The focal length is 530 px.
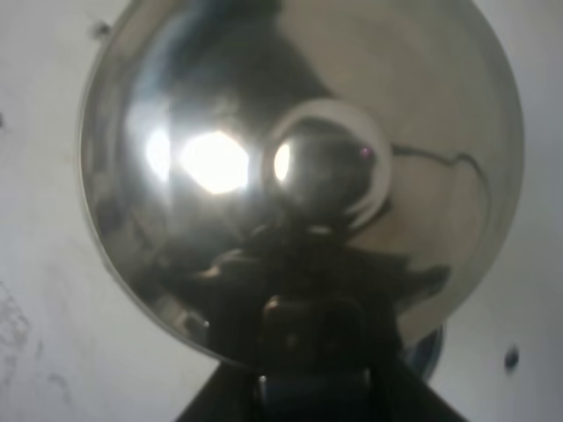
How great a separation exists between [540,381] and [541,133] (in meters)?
0.13

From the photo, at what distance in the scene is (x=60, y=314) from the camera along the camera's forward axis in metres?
0.24

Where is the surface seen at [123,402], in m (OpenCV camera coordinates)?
(-0.073, 0.087, 0.247)

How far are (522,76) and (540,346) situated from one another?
0.14m

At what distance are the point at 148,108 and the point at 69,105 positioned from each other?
0.332 feet

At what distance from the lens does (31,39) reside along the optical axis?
241 millimetres

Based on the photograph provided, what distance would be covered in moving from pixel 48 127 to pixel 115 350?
0.10 metres

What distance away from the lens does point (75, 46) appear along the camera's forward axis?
0.24 m

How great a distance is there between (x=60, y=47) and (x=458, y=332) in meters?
0.23

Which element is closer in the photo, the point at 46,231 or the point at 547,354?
the point at 46,231

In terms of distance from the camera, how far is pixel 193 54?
16.1 centimetres

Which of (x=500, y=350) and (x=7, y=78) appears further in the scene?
(x=500, y=350)

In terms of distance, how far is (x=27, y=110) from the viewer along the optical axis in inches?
9.46

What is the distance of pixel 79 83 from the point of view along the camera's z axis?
0.24 m

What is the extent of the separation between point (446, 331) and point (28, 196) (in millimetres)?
210

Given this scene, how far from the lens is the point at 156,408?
0.25 m

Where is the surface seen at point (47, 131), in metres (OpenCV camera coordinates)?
(-0.105, -0.036, 0.241)

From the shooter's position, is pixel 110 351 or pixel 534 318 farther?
pixel 534 318

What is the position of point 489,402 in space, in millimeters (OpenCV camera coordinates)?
(106, 98, 279)

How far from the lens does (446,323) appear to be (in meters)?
0.27

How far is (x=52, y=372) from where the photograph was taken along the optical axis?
242mm
